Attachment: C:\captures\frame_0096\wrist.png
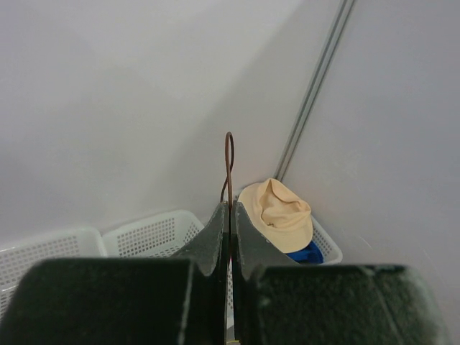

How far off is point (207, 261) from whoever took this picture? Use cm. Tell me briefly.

The camera sees point (207, 261) at a depth of 7.4 centimetres.

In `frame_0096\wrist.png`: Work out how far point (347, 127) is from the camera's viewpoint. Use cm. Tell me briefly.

Looking through the camera, point (347, 127) is about 79.1 centimetres away.

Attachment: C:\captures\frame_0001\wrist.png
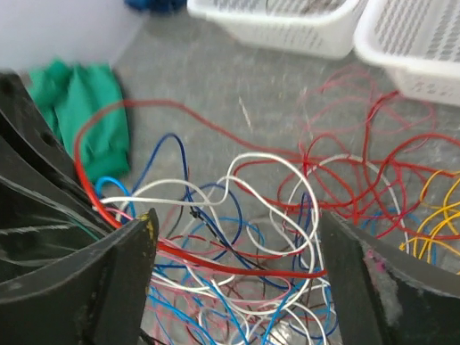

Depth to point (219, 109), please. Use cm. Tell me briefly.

Point (219, 109) appears at a camera distance of 52.9 centimetres.

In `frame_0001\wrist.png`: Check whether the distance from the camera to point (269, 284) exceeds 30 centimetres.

Yes

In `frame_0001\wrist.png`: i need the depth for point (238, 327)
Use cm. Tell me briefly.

Along the camera's viewing axis, point (238, 327) is 36.1 centimetres out.

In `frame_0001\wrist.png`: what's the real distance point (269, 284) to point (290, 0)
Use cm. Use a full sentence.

Measured point to point, point (269, 284) and point (290, 0) are 43.6 centimetres apart.

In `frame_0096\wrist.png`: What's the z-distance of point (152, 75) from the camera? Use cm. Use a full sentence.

From the look of it, point (152, 75) is 57.1 centimetres from the camera.

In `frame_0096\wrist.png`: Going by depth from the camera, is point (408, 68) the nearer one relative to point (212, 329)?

No

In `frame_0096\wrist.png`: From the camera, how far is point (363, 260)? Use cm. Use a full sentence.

From the look of it, point (363, 260) is 81.6 centimetres from the camera.

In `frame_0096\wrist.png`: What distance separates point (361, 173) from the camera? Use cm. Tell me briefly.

Looking through the camera, point (361, 173) is about 78.0 centimetres away.

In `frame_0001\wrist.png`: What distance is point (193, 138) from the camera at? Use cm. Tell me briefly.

The scene depth at point (193, 138) is 52.7 centimetres.

